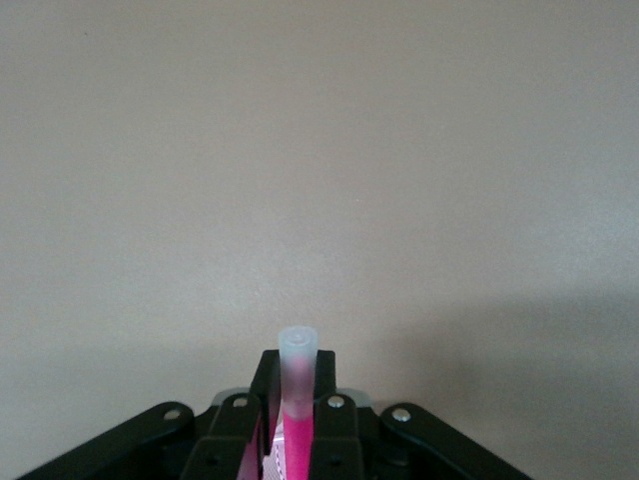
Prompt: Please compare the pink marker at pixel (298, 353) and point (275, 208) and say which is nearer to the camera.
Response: pink marker at pixel (298, 353)

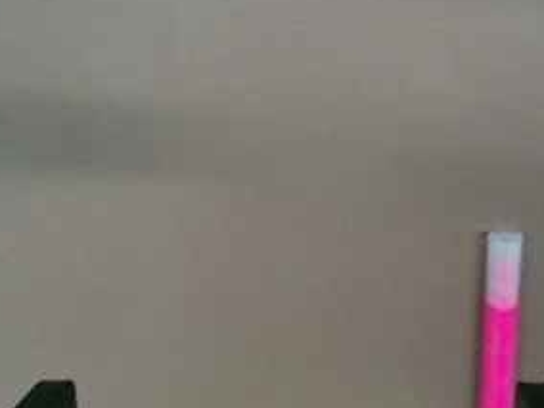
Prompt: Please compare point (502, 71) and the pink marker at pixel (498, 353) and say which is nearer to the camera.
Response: point (502, 71)

